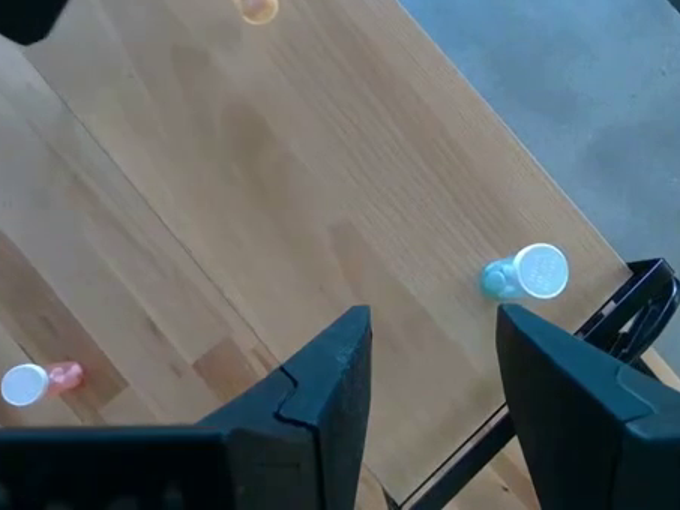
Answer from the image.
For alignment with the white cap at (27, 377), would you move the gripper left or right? Should be left.
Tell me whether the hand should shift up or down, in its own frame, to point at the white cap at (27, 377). Go down.
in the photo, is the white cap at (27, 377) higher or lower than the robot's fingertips The white cap at (27, 377) is lower in the photo.
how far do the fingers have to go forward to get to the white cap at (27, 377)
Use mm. 170 millimeters more.
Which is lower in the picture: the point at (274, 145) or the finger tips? The finger tips are lower in the picture.
